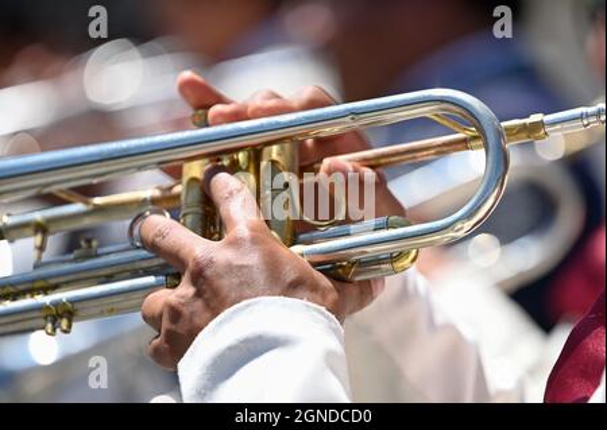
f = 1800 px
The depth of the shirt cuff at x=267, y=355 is 45.0 in.
